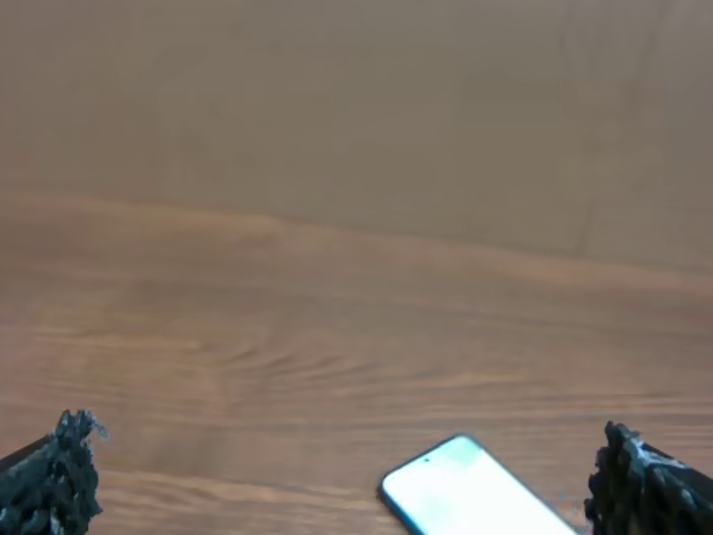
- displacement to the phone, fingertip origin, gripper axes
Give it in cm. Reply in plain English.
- You'd move 6.9 cm to the right, 17.6 cm down and 12.7 cm forward.
